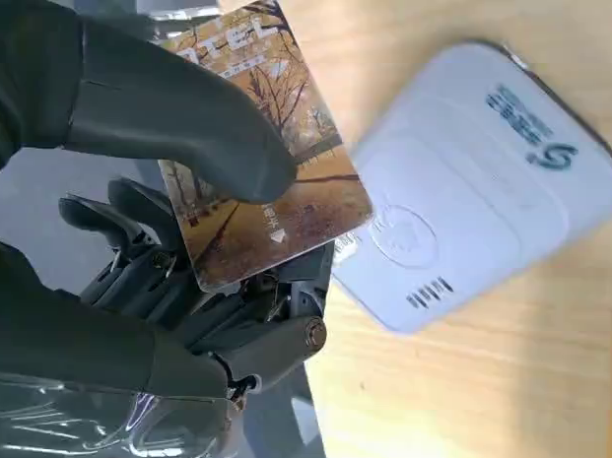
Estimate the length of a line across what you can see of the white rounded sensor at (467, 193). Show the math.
Real size: about 12.7 cm
Opposite edges: (361, 306), (557, 99)
Apparent size = sqrt((557 - 361)^2 + (306 - 99)^2) = 285 px
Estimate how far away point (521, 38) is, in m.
0.17
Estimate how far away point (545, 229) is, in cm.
17.0
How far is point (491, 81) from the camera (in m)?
0.16
